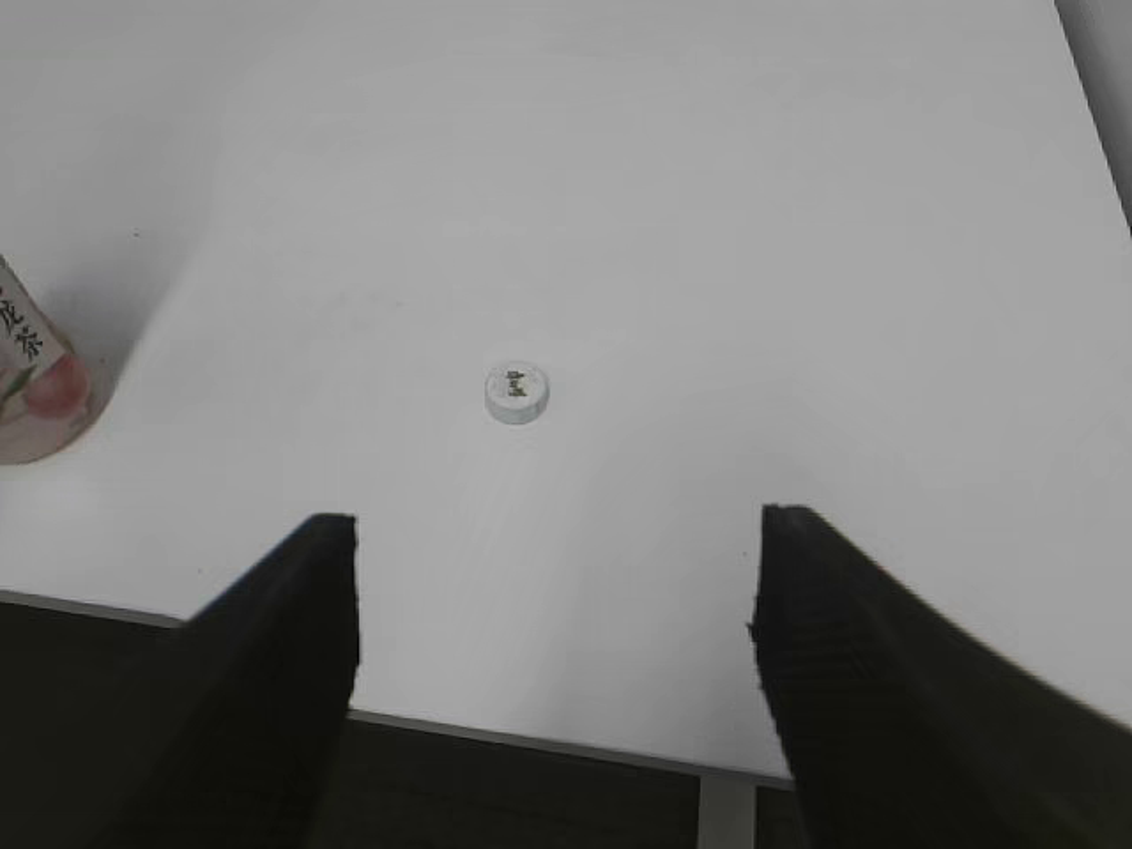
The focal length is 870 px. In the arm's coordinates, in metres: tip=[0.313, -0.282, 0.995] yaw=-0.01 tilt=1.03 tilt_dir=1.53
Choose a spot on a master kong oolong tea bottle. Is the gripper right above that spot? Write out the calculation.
Master kong oolong tea bottle: at (32, 381)
Where the gripper would land: (524, 833)
Offset right in the image ≈ -0.208 m
Offset up in the image ≈ 0.170 m
Image right, in the arm's axes = (cos(yaw), sin(yaw)) = (cos(-0.01), sin(-0.01)) = (1.000, -0.010)
Image up, in the arm's axes = (-sin(yaw), cos(yaw)) = (0.010, 1.000)
Move = offset right * image right + offset up * image up = -0.208 * (1.000, -0.010) + 0.170 * (0.010, 1.000) = (-0.206, 0.172) m
Goal = tip + move = (0.313, -0.282) + (-0.206, 0.172) = (0.107, -0.110) m
Length of the move = sqrt((-0.206)^2 + 0.172^2) = 0.268 m
Lined up (within 0.02 m)? 0.268 >= 0.02, so no
